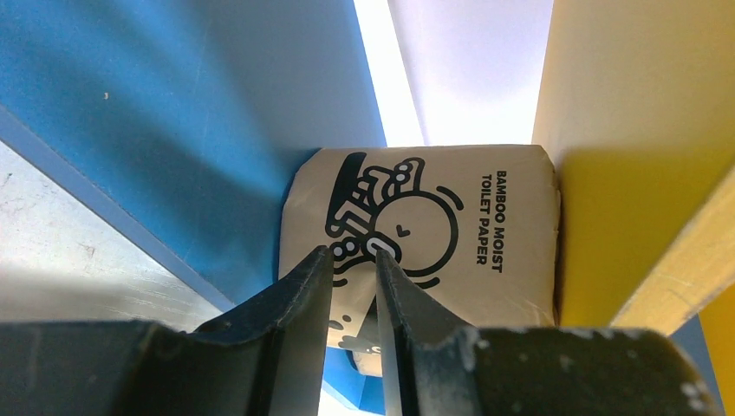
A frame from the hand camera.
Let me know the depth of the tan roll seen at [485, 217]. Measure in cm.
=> 14.9
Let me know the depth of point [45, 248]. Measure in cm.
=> 9.0
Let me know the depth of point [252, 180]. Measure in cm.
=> 15.2
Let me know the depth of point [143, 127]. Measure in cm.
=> 10.3
